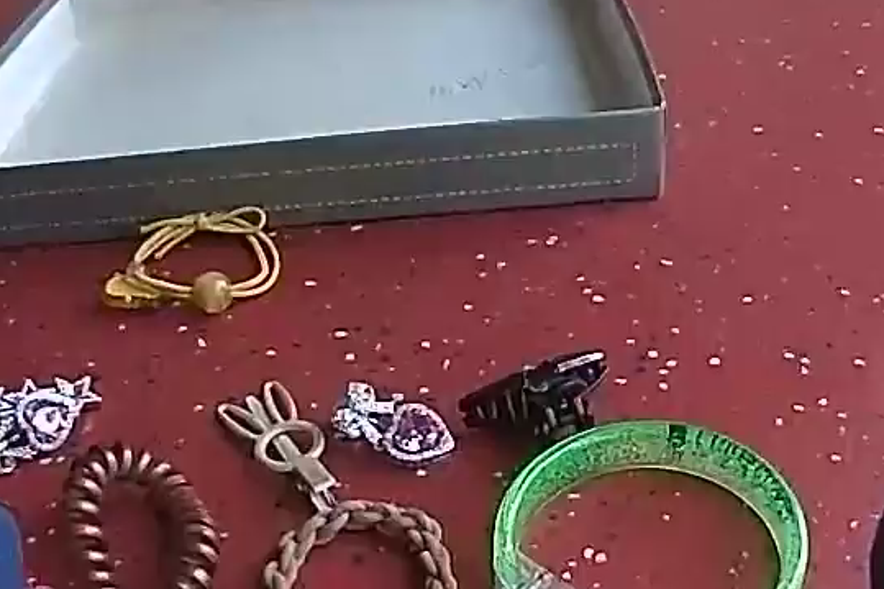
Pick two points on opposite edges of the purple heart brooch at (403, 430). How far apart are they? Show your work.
Real size ≈ 3.3 cm
Endpoints: (335, 408), (453, 447)
Apparent size = √((453 - 335)² + (447 - 408)²) = 124 px
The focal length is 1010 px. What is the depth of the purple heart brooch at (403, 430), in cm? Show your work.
Distance = focal length × real size / apparent size = 1010 × 3.3 / 124 = 26.9 cm
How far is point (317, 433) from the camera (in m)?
0.269
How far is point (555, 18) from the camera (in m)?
0.491
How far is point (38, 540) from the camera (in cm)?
25.1
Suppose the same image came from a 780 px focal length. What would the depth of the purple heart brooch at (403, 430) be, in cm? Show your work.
Distance = focal length × real size / apparent size = 780 × 3.3 / 124 = 20.8 cm
